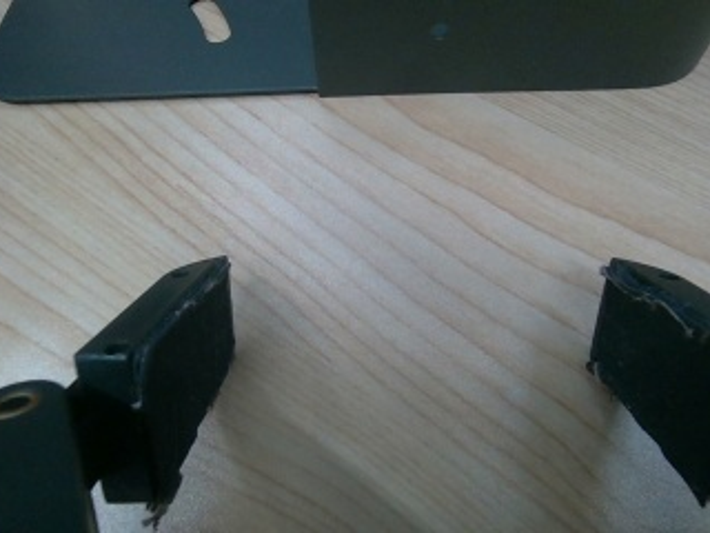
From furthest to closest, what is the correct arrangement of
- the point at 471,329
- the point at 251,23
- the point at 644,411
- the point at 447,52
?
the point at 251,23 → the point at 447,52 → the point at 471,329 → the point at 644,411

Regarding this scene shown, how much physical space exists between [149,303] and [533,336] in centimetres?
7.7

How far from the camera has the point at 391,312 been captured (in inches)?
4.22

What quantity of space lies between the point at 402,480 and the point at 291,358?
3.3cm

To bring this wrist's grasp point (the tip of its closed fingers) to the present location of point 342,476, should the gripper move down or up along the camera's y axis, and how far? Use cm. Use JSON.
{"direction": "down", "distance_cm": 3.4}

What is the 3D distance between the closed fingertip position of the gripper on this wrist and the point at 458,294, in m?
0.013

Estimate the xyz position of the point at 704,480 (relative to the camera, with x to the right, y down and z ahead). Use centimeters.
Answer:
(4.5, 2.8, 6.1)

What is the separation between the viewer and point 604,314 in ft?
0.271

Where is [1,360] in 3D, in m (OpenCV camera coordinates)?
(-0.076, 0.020, 0.104)

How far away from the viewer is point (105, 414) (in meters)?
0.063

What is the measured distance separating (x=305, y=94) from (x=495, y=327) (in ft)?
0.277

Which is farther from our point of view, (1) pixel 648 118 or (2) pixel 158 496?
(1) pixel 648 118

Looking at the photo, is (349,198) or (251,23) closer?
(349,198)

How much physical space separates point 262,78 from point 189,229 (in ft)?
0.171

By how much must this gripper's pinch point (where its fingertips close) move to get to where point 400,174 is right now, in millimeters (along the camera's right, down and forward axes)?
(1, -30, 13)

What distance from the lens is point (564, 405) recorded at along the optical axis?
3.81 inches

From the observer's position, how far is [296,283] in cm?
11.1

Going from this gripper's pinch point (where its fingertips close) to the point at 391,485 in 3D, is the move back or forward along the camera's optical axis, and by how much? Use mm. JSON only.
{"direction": "back", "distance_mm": 21}

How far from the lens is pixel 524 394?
98 millimetres

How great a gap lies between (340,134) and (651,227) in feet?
0.270

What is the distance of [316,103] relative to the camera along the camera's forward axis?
0.451 ft

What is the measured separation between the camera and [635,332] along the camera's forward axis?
75 millimetres

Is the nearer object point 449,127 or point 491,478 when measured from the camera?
point 491,478

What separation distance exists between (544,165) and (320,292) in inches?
2.67

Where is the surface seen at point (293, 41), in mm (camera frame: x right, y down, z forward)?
(-19, -69, 148)

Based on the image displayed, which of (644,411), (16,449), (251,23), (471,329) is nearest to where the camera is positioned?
(16,449)

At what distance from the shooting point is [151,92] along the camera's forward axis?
0.138m
